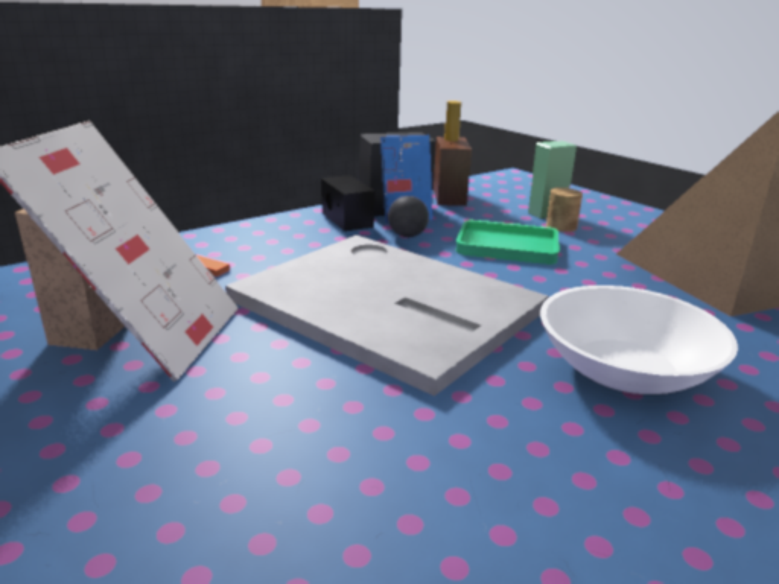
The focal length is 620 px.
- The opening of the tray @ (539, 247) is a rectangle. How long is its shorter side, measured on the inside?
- 6.4 cm
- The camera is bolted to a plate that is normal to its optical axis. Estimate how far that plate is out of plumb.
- 25 degrees
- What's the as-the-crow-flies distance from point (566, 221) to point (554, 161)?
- 6.6 cm
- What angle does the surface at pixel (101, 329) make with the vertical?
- 1 degree
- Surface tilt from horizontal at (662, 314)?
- 58 degrees
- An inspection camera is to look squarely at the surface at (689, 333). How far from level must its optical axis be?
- 37 degrees
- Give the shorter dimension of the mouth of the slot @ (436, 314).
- 1.4 cm
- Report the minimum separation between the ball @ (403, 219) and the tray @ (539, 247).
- 3.1 cm
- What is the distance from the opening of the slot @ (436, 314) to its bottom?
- 0.5 cm
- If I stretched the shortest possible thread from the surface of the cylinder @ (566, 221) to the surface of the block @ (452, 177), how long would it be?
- 9.5 cm
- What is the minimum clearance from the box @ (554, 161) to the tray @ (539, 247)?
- 5.7 cm
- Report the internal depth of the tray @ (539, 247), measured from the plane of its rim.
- 0.8 cm
